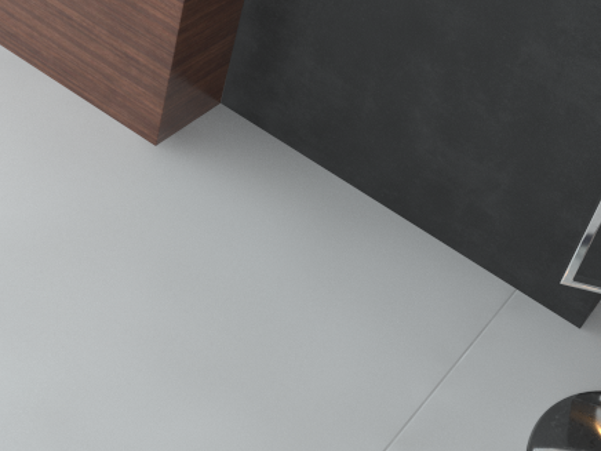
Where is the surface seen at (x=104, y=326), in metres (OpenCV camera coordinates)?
(-0.27, 0.14, 1.77)

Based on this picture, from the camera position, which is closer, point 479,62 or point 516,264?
point 479,62

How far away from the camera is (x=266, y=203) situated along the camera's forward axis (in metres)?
2.02

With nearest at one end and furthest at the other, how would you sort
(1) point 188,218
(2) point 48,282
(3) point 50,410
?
(3) point 50,410
(2) point 48,282
(1) point 188,218

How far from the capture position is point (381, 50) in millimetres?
1920

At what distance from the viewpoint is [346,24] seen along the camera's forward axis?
1934mm

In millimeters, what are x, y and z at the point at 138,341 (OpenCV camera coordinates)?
(-225, 160, 1763)

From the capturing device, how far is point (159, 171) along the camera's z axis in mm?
2022

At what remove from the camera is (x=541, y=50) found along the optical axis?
1750 mm

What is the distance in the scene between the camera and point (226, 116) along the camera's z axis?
216 cm

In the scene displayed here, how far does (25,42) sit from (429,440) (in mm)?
978

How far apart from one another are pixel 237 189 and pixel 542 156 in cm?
51

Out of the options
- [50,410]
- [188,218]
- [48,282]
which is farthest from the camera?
[188,218]

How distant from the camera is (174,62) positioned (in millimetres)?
1953

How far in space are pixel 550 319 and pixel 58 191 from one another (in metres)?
0.81

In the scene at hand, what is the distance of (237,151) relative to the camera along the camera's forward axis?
2102 millimetres

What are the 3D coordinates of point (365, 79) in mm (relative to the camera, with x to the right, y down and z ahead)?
(106, -237, 1966)

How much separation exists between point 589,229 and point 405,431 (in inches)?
15.1

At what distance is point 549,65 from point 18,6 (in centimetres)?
92

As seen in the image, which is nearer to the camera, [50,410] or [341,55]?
[50,410]

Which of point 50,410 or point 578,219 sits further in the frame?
point 578,219

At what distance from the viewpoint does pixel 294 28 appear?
2.00 m

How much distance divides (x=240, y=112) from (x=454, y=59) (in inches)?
18.5
